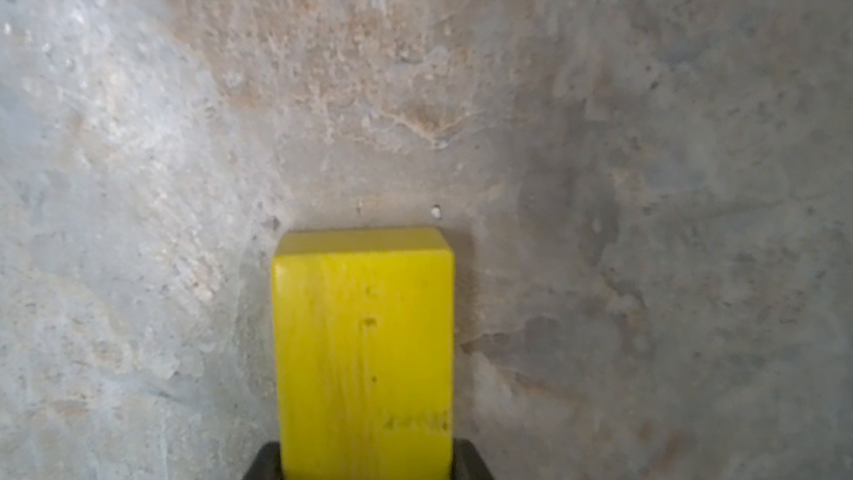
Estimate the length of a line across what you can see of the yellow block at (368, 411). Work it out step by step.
Real size: about 2.8 cm
Opposite edges: (280, 411), (451, 411)
Size in the image = 451 - 280 = 171 px
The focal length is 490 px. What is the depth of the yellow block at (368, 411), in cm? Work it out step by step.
Distance from the camera = focal length * real size / size in the image = 490 * 2.8 / 171 = 8.0 cm
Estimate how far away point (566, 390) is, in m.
0.101
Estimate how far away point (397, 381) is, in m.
0.081
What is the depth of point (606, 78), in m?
0.091
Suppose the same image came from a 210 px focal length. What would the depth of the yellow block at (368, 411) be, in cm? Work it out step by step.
Distance from the camera = focal length * real size / size in the image = 210 * 2.8 / 171 = 3.4 cm
